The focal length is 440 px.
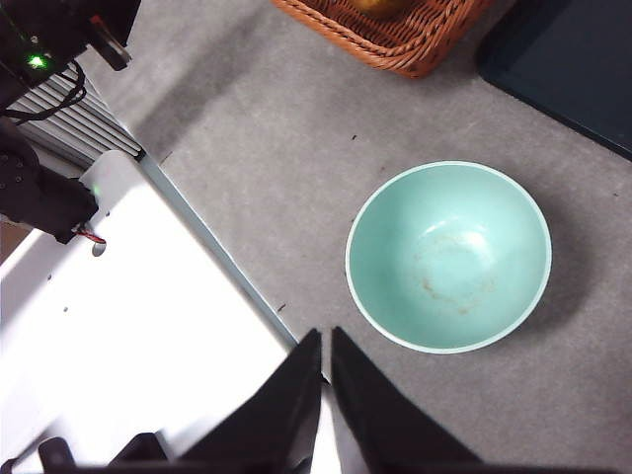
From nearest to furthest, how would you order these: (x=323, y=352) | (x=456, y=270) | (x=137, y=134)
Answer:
(x=456, y=270), (x=323, y=352), (x=137, y=134)

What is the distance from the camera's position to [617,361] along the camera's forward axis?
26.2cm

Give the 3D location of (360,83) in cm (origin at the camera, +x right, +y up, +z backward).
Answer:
(3.3, 13.7, -40.2)

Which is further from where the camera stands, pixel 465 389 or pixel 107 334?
pixel 107 334

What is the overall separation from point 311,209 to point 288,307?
0.278 ft

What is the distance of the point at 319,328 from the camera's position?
342 mm

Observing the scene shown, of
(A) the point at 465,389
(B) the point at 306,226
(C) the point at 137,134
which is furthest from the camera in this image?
(C) the point at 137,134

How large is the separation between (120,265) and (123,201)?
69 mm

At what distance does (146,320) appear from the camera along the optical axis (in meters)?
0.403

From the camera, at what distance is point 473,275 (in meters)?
0.308

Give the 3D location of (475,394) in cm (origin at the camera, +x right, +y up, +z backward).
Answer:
(9.7, -10.2, -28.7)

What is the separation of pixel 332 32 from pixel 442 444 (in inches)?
13.50

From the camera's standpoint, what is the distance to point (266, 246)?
1.264 ft

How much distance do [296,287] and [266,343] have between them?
49 mm

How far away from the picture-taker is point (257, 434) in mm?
73

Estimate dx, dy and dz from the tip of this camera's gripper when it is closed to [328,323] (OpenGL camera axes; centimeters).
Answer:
(0.2, -3.8, -21.8)

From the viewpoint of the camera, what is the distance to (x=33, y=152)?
1.311ft

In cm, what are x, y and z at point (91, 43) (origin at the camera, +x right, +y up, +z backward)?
(-18.2, 15.0, -35.0)

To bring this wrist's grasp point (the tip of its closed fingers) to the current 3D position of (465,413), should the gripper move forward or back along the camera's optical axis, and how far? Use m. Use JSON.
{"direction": "forward", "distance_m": 0.162}

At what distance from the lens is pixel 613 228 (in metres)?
0.286

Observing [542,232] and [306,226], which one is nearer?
[542,232]

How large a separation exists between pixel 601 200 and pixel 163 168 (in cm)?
39.4

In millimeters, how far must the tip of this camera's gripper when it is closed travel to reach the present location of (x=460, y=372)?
203

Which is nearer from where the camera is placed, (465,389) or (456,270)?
(465,389)

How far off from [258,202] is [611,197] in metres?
0.272

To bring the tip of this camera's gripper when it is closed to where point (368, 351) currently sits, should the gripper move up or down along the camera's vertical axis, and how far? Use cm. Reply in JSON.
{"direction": "down", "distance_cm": 5.4}

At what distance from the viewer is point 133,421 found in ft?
1.229
